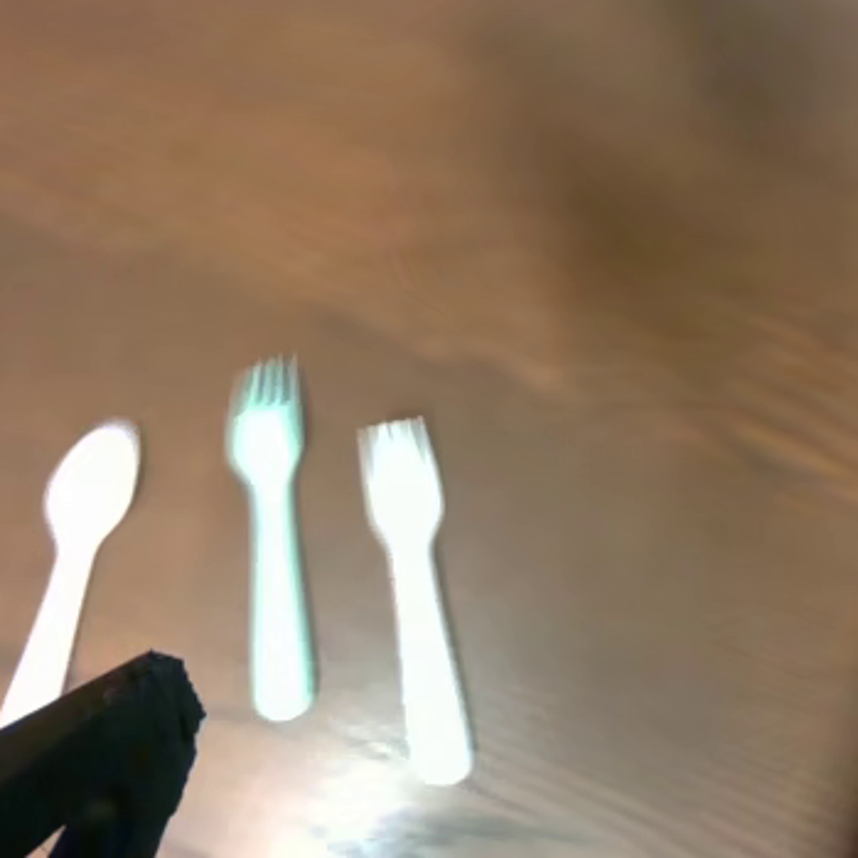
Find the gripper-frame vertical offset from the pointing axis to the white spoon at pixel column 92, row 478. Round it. Down by 0.11 meters.
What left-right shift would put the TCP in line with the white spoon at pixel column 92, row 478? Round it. Left by 0.21 meters.
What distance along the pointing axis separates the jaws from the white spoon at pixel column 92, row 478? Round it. 0.24 meters.
